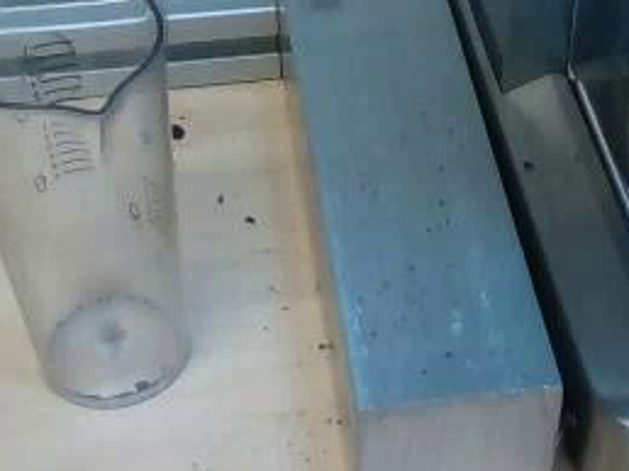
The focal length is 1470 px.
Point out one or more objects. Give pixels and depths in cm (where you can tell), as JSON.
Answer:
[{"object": "measuring glass", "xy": [79, 191]}, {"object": "metal block", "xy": [396, 154], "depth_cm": 40.7}]

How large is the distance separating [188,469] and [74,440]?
0.032 meters

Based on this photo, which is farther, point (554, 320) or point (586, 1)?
point (586, 1)

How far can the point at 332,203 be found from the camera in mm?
395

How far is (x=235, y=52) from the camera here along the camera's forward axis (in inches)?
19.72

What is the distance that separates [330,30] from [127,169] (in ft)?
0.372

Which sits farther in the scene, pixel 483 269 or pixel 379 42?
pixel 379 42

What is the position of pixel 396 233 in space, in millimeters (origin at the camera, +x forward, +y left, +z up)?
(386, -21, 1)

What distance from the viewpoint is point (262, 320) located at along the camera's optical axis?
0.428m

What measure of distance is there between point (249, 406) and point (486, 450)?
7.5cm

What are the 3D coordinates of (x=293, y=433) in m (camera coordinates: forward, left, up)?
(0.400, 0.006, -0.053)

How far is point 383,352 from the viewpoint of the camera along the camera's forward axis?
358mm

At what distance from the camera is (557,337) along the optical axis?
1.204ft

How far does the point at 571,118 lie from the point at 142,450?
5.84 inches

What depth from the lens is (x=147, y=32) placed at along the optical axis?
1.199ft

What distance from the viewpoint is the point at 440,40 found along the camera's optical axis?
44.1 cm

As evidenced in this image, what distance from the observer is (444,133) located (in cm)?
41.3
